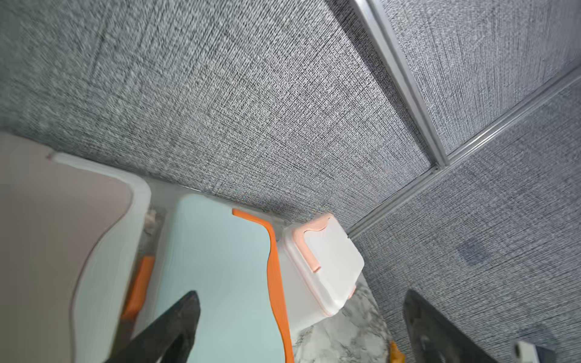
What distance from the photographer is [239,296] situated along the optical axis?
217mm

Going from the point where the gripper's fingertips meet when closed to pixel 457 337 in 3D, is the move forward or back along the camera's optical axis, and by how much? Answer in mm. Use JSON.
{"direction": "back", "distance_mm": 30}

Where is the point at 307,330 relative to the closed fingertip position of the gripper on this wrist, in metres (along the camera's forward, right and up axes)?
(0.346, 0.023, -0.246)

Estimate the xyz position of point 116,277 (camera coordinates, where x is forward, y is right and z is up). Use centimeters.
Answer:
(15.0, -13.4, -6.4)

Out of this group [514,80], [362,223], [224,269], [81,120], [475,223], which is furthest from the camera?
[362,223]

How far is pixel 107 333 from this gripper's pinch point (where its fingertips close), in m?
0.136

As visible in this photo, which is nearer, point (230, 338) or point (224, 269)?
point (230, 338)

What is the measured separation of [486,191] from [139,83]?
965mm

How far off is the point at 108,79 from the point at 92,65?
21 mm

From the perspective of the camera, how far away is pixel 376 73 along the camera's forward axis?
1.436ft

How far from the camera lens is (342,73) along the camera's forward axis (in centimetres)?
41.8

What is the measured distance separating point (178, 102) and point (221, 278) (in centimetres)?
30.5

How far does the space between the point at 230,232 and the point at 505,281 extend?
801 mm

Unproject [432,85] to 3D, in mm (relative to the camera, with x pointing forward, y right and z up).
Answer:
(500, 335, 230)

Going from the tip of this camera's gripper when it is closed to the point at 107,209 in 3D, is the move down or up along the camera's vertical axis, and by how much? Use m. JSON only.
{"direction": "up", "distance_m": 0.031}

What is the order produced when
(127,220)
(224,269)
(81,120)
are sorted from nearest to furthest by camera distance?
(127,220) < (224,269) < (81,120)

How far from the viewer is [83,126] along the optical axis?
1.100 ft

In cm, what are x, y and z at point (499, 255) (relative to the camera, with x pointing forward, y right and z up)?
(61.6, 61.6, -20.1)

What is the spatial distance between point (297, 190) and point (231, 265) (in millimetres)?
414

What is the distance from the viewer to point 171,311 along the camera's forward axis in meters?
0.078

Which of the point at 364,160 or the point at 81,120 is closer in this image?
the point at 81,120

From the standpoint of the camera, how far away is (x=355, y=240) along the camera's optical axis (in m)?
0.932

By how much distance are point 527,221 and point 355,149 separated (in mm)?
542

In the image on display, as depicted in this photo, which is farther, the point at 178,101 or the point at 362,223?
the point at 362,223

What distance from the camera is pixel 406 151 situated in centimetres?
66.6

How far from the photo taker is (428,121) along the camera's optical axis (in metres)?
0.521

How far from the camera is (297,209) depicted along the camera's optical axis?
70.5 cm
